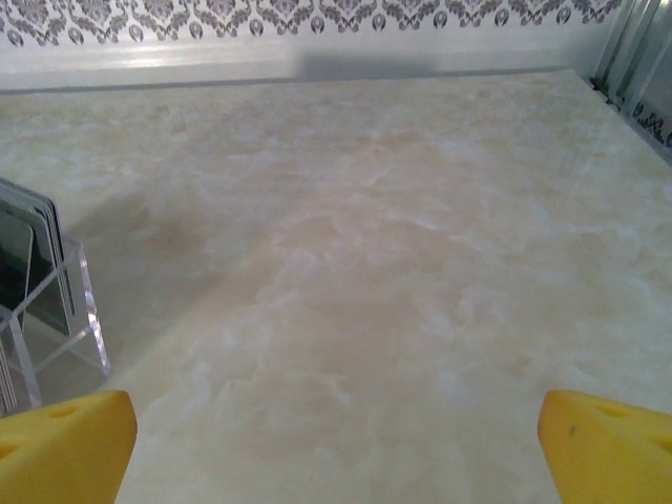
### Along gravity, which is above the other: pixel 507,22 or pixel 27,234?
Pixel 27,234.

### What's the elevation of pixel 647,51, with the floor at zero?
1.7 cm.

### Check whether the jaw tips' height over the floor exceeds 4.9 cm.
Yes.

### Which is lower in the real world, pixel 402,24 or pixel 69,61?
Pixel 69,61.

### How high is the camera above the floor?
17.2 cm.

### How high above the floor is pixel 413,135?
0.0 cm.

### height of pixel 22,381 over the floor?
2.4 cm.

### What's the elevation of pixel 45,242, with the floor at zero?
7.0 cm.

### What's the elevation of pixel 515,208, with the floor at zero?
0.0 cm.

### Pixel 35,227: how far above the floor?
7.4 cm.

